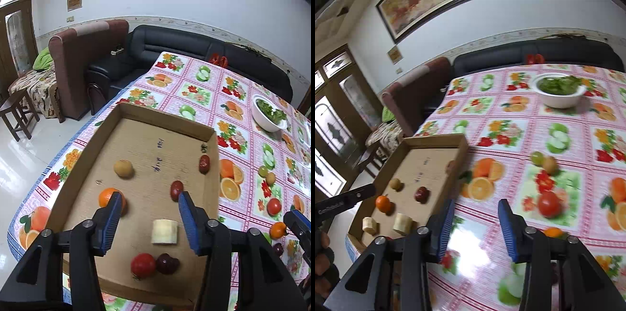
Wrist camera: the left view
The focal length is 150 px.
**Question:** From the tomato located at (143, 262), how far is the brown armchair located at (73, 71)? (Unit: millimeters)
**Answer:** The distance is about 1354 millimeters.

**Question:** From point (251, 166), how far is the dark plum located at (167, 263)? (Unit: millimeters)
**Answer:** The distance is about 264 millimeters.

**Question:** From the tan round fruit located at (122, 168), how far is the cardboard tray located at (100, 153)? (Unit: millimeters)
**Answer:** The distance is about 62 millimeters.

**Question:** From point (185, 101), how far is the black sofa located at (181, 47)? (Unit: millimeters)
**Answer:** The distance is about 1199 millimeters.

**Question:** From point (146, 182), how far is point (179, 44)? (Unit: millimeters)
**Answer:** The distance is about 1459 millimeters.

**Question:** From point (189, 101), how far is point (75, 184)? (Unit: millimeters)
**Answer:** The distance is about 340 millimeters.

